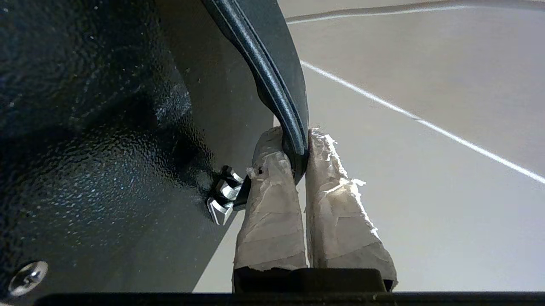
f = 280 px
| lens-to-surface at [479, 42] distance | 30.7 cm. |
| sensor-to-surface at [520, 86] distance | 33.1 cm. |
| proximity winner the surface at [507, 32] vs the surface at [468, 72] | The surface at [507, 32]. |
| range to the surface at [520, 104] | 35.3 cm. |
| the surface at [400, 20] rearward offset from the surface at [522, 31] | 6.1 cm. |
